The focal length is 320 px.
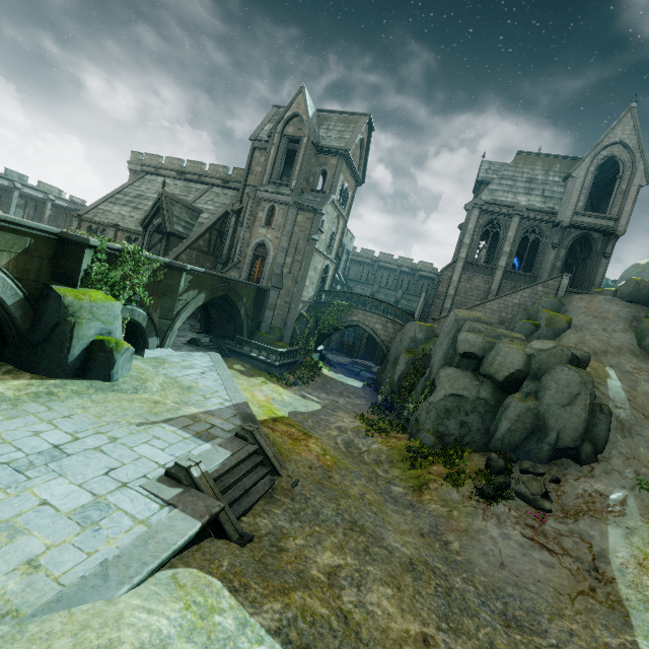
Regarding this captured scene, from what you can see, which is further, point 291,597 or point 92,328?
point 92,328

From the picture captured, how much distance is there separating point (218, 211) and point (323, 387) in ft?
64.7

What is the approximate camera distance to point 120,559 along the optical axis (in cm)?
541

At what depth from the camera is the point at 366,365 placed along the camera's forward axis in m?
43.2

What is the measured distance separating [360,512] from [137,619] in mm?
6923

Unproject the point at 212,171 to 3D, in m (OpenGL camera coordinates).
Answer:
(-11.77, 16.03, -34.09)

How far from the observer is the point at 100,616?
443 centimetres

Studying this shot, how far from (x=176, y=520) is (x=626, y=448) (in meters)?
16.5

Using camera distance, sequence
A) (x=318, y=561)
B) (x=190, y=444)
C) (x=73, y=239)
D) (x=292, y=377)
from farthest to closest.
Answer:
(x=292, y=377)
(x=73, y=239)
(x=190, y=444)
(x=318, y=561)

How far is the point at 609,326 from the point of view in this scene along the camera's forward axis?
20.3 metres

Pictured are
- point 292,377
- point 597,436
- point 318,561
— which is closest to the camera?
point 318,561

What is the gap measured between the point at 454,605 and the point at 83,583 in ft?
25.4

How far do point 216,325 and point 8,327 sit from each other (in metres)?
15.2

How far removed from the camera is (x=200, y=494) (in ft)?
24.6

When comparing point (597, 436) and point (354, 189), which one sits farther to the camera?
point (354, 189)

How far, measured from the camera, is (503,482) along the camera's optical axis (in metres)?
12.8

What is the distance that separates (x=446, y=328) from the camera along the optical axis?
2198 centimetres

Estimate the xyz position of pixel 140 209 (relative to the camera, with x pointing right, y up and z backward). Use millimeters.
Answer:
(-18185, 11372, -32062)

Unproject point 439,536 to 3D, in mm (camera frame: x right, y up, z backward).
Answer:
(3807, -7028, -10734)

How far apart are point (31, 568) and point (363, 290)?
4435 centimetres

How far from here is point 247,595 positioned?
236 inches

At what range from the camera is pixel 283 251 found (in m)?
27.3

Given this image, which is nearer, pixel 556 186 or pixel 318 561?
pixel 318 561
